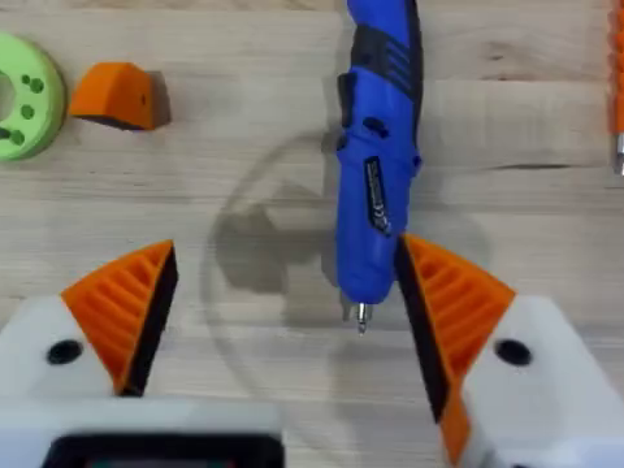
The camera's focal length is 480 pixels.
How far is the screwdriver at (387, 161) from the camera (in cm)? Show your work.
Real span ≈ 5.1 cm
Edge pixels: (338, 160), (417, 162)
Span in pixels = √((417 − 338)² + (162 − 160)²) = 79 px
Depth = focal length × real span ÷ span in pixels = 480 × 5.1 ÷ 79 = 31.0 cm
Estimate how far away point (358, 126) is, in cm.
30.3
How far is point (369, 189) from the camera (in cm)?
29.9
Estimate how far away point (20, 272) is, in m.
0.365
